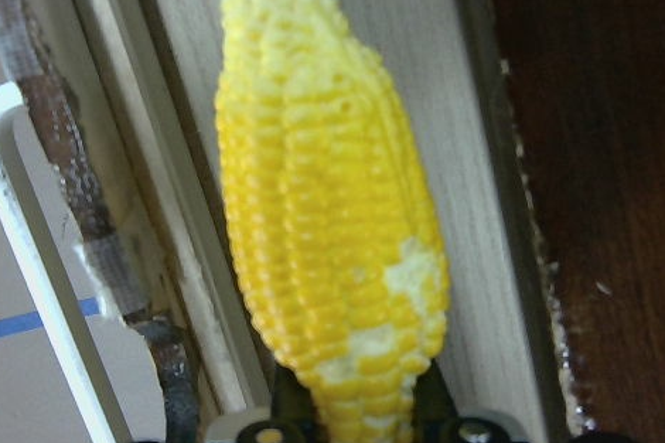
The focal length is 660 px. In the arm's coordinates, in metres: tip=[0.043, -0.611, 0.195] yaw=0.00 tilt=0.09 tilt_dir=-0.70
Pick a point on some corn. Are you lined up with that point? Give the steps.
Corn: pixel (333, 228)
Going straight down, the gripper lands at: (351, 380)
Error right in the image ≈ -0.008 m
Error up in the image ≈ 0.048 m
Image right, in the arm's axes = (cos(yaw), sin(yaw)) = (cos(0.00), sin(0.00)) = (1.000, 0.000)
Image up, in the arm's axes = (-sin(yaw), cos(yaw)) = (0.000, 1.000)
Move = error right * image right + error up * image up = -0.008 * (1.000, 0.000) + 0.048 * (0.000, 1.000) = (-0.008, 0.048) m
Goal = tip + move = (0.043, -0.611) + (-0.008, 0.048) = (0.035, -0.563) m
Distance to move = sqrt((-0.008)^2 + 0.048^2) = 0.049 m
Lined up (within 0.02 m)? 0.049 >= 0.02, so no
